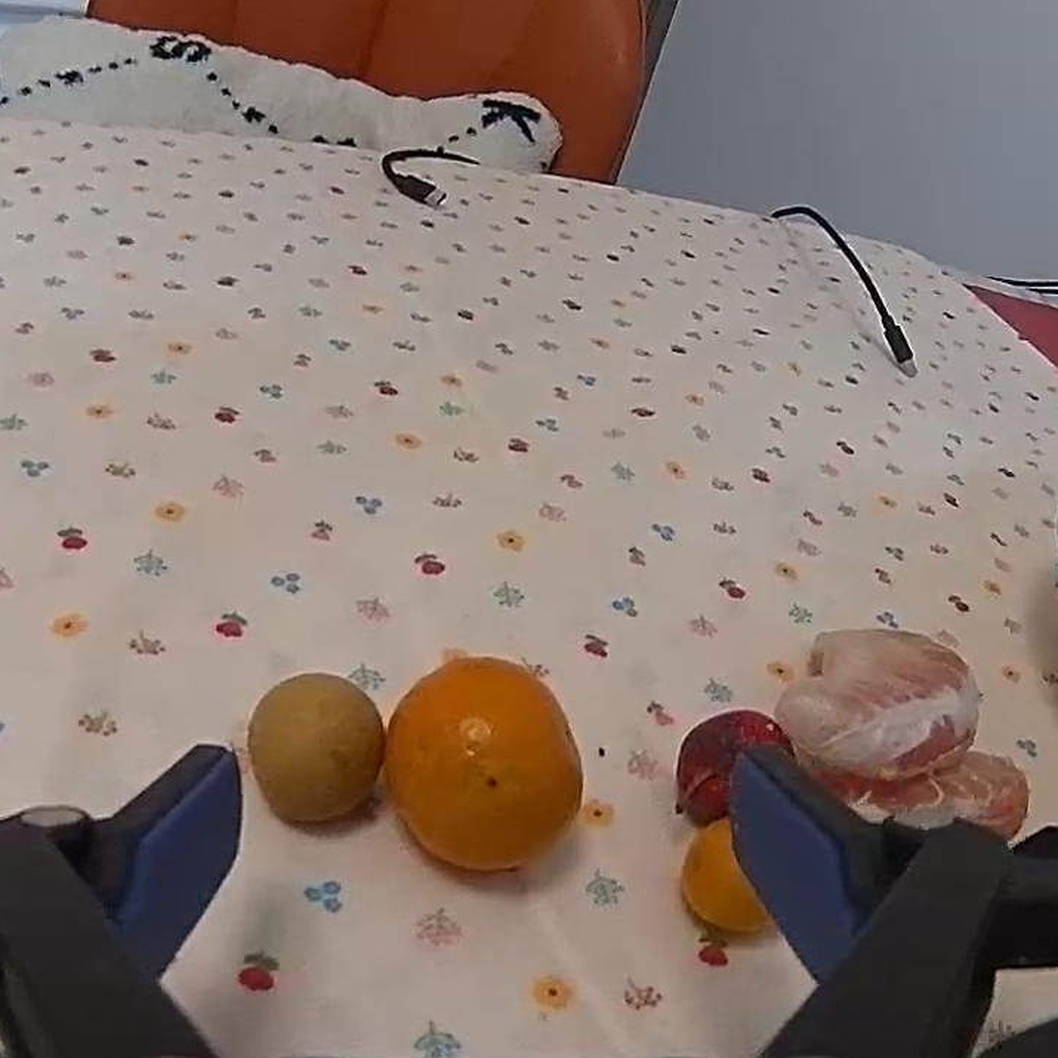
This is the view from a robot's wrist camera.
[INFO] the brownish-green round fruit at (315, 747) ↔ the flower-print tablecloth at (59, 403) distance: 15 centimetres
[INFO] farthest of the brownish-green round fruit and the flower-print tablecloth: the flower-print tablecloth
